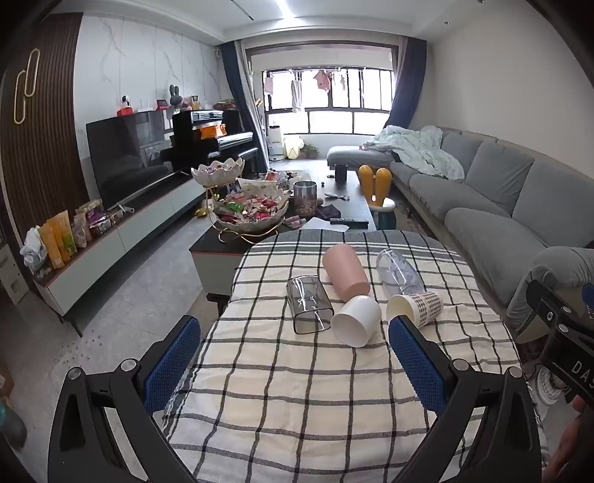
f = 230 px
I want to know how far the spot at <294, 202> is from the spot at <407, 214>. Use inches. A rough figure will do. 57 in.
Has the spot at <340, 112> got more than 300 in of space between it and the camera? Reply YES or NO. NO.
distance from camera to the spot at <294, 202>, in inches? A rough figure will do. 38 in.
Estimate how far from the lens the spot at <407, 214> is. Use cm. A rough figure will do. 193 cm.
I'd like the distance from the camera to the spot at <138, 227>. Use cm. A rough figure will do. 139 cm.
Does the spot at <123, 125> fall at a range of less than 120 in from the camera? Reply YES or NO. YES.
